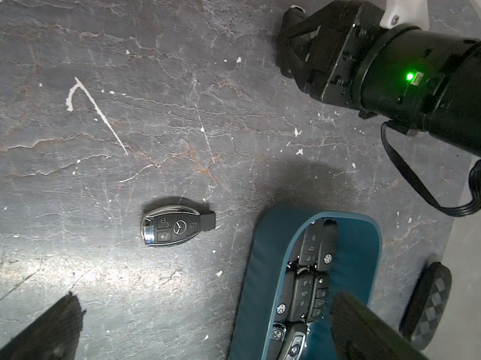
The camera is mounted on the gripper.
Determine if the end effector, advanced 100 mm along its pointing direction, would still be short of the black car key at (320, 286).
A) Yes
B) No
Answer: A
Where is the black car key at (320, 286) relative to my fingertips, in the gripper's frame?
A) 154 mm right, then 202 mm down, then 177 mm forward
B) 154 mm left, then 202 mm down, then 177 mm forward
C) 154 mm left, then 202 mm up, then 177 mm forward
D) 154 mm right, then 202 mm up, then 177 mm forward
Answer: A
